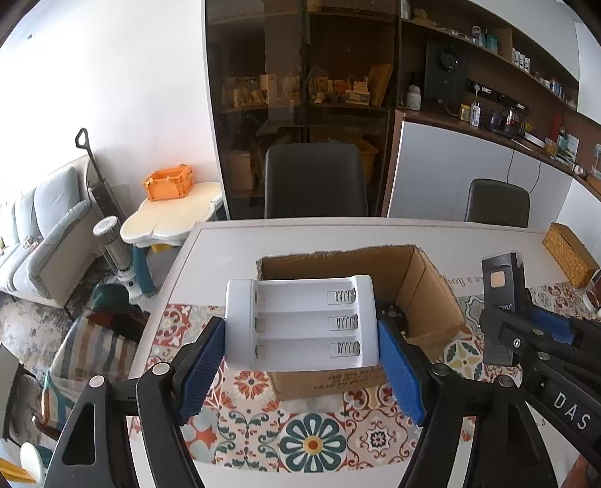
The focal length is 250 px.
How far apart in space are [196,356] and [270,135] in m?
1.272

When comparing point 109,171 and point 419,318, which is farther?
point 109,171

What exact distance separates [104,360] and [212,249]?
1.226ft

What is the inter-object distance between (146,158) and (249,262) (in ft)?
4.761

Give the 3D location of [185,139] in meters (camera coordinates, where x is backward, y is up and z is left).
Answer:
(-1.349, 0.683, 0.735)

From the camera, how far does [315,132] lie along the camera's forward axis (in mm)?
1181

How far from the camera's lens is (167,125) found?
1.279 m

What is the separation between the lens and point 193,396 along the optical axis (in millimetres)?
67

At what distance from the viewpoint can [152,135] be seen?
1.305 meters

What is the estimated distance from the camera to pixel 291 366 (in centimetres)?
10.3

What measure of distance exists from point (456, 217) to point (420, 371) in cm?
136.4

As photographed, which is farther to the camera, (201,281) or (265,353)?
(201,281)

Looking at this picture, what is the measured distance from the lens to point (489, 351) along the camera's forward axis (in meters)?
0.109

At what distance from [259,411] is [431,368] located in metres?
0.312

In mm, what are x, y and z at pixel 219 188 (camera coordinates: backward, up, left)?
(-1420, 342, 496)

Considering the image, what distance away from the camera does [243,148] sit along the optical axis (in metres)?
1.189

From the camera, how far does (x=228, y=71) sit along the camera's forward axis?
2.975ft

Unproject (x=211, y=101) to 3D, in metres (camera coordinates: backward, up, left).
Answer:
(-0.928, 0.654, 0.403)

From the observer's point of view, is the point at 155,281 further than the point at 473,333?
Yes

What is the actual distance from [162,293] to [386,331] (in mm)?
504

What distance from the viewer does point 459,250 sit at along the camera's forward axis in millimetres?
560

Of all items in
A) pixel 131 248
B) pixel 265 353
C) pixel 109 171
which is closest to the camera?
pixel 265 353

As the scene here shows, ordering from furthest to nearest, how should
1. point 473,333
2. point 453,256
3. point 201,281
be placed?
1. point 453,256
2. point 201,281
3. point 473,333
